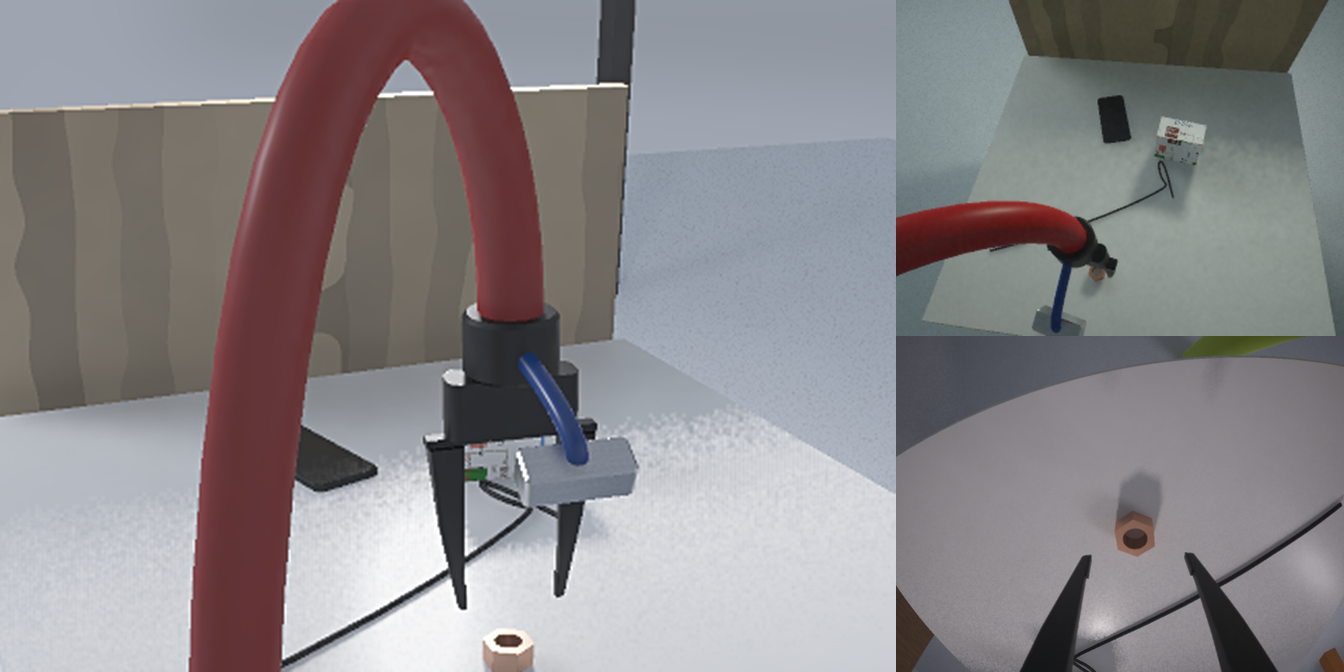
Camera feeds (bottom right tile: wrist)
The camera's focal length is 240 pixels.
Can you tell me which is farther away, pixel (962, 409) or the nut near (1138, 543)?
Pixel (962, 409).
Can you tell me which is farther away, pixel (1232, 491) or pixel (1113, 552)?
Pixel (1113, 552).
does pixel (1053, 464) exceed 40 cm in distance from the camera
Nope.
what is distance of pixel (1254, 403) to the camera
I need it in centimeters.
16.0 cm.
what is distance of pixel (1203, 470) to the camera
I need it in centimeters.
18.7 cm.
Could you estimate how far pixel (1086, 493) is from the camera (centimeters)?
19.9 cm.
